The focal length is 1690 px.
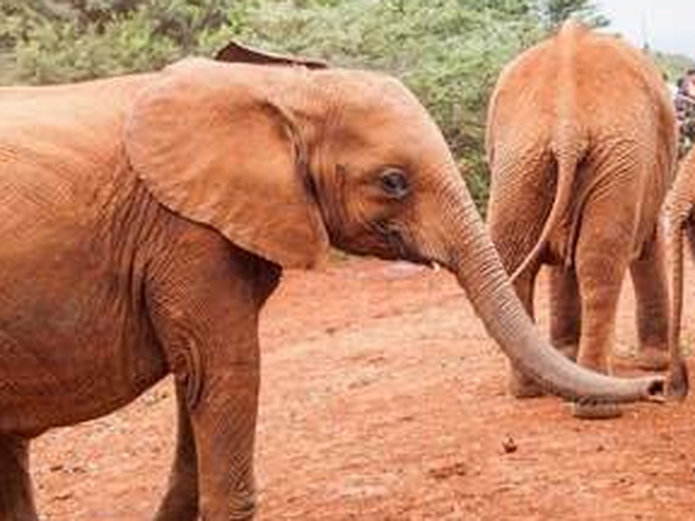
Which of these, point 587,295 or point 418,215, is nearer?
point 418,215

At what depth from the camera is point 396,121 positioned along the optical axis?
6.85 m

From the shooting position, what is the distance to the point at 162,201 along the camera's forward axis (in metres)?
6.74

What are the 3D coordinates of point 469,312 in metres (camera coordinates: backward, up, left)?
(-15.04, -0.46, -1.09)

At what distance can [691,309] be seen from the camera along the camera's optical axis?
525 inches

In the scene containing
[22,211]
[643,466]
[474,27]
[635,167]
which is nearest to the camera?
[22,211]

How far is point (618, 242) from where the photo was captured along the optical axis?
31.3 ft

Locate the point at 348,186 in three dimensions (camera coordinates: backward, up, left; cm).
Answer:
(-689, 30, -1)

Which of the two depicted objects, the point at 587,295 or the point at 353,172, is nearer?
the point at 353,172

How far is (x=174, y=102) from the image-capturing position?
22.6 ft

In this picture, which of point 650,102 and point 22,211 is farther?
point 650,102

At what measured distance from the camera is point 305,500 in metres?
8.38

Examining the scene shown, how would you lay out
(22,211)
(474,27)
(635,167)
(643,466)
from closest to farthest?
(22,211) → (643,466) → (635,167) → (474,27)

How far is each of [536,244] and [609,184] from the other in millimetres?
540

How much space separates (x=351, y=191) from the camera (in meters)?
6.89

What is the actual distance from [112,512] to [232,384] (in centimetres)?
238

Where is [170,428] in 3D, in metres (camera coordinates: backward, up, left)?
(-11.22, -1.10, 1.16)

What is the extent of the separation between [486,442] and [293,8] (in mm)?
17160

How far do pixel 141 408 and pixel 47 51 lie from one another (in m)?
12.8

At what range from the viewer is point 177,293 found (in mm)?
6791

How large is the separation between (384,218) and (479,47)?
17888 mm

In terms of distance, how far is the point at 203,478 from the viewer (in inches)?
276

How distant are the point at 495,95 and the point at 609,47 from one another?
0.74 m
